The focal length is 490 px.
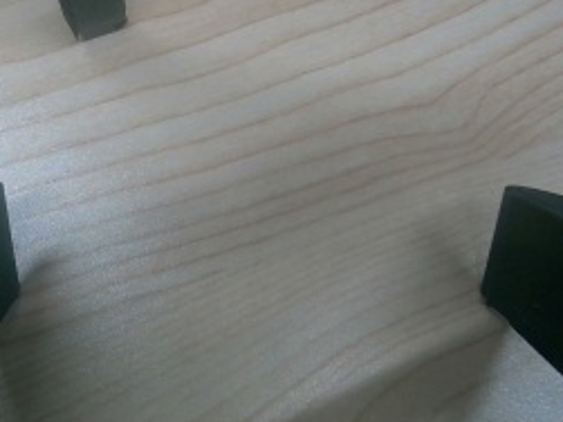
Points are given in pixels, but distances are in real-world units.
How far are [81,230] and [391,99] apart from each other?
8.8 cm

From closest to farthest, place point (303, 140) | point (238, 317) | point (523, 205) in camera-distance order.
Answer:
point (523, 205), point (238, 317), point (303, 140)

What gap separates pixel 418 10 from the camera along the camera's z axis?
151 mm

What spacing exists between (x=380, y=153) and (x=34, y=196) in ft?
0.285

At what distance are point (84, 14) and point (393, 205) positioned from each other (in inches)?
3.70

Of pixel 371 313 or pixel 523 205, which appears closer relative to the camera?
pixel 523 205

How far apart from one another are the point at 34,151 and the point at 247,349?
2.81 inches

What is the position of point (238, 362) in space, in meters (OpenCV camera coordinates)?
(-0.009, 0.032, 0.103)

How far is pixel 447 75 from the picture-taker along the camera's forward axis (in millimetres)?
142

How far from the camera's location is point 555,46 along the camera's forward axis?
0.151 m

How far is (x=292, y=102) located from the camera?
0.131 meters

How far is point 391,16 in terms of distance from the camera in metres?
0.148

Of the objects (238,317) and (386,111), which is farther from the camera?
(386,111)

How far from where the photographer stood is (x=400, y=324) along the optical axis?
0.366 ft

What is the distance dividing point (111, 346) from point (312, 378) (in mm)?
43

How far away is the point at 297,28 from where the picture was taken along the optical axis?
0.142 metres

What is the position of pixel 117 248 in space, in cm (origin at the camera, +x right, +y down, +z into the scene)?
(-3.8, 0.9, 10.9)

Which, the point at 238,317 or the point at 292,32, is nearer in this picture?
the point at 238,317

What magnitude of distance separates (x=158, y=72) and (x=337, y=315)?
0.257 ft

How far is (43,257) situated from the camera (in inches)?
4.15

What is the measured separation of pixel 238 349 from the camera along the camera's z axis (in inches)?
4.10

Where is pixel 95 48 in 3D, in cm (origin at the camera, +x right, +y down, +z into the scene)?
(-5.2, -4.6, 13.0)

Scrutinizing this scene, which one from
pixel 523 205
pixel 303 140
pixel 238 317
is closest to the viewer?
pixel 523 205
